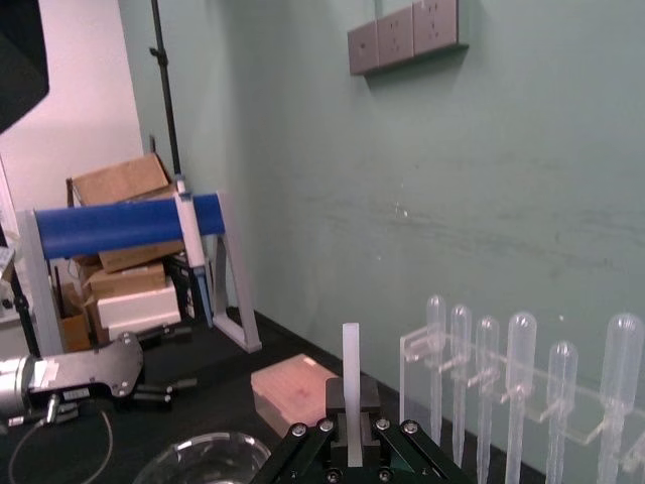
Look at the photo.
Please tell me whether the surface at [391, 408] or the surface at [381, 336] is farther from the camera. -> surface at [381, 336]
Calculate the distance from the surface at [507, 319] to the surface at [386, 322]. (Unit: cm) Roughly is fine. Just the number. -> 31
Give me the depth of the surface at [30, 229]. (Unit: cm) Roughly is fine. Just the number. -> 51
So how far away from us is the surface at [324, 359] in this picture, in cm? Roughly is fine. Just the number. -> 64
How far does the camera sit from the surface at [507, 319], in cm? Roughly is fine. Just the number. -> 69
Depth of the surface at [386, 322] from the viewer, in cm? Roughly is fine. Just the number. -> 95
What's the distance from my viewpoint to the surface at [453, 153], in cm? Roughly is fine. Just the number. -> 71
